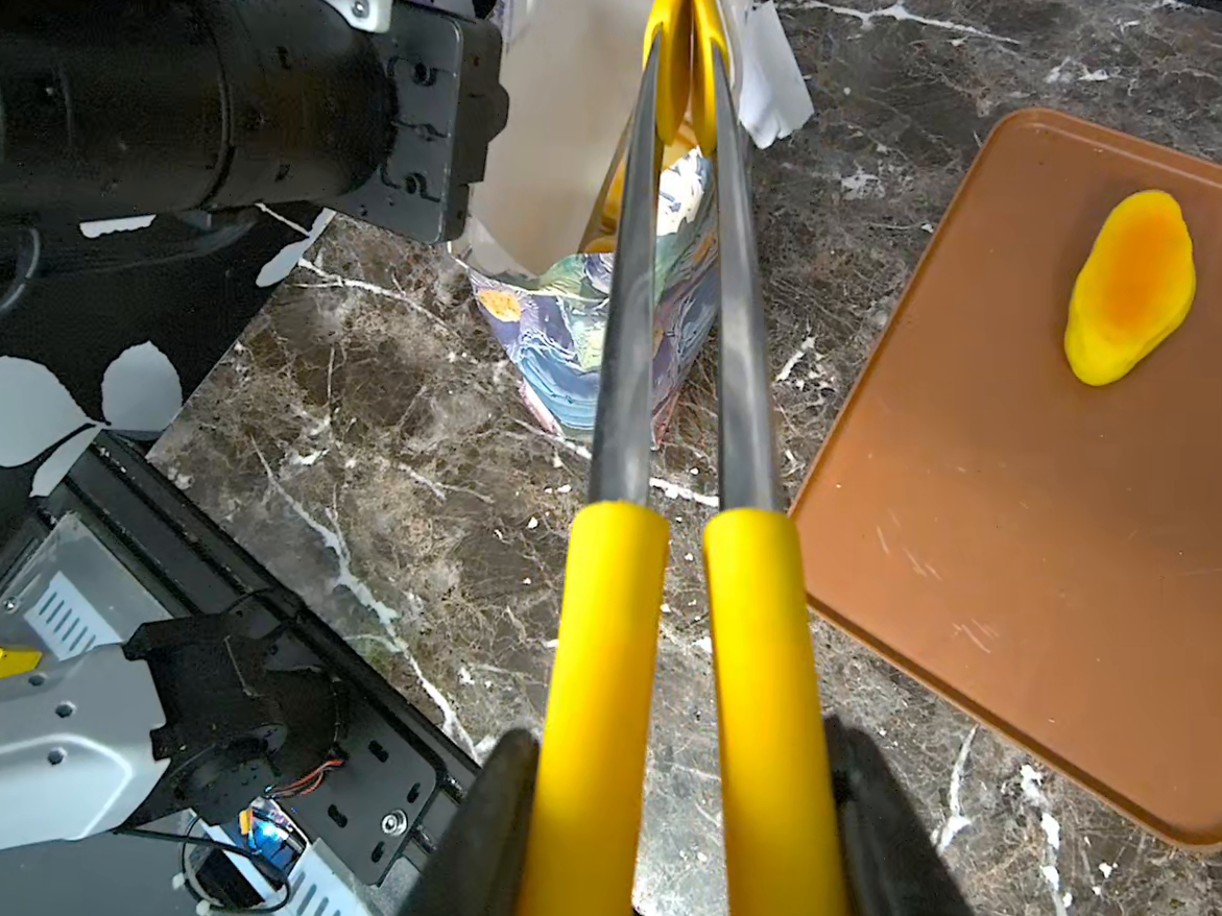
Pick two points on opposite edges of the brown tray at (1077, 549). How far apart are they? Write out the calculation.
True size ≈ 37.9 cm
Edges: (1002, 732), (1194, 159)
Size in pixels = √((1194 − 1002)² + (732 − 159)²) = 604 px
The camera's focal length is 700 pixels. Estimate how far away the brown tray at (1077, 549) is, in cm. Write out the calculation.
Depth = focal length × true size / size in pixels = 700 × 37.9 / 604 = 43.9 cm
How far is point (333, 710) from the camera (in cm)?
44.8
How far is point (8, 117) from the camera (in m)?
0.13
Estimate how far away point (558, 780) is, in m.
0.08
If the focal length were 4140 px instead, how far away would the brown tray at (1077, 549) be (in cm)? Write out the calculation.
Depth = focal length × true size / size in pixels = 4140 × 37.9 / 604 = 259.8 cm
